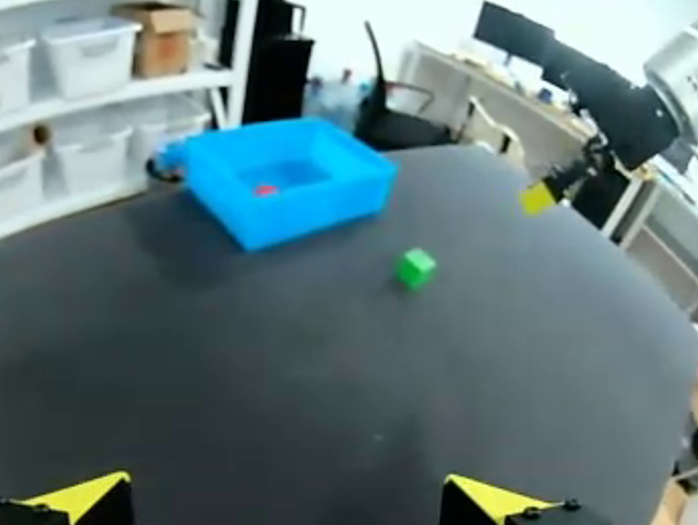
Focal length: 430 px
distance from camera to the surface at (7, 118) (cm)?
roughly 96.2 cm

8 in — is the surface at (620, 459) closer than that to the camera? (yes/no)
no

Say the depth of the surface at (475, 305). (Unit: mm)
roughly 497 mm

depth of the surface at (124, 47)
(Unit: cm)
roughly 111.4 cm

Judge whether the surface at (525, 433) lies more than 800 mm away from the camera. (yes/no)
no

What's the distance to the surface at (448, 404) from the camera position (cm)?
roughly 37.1 cm

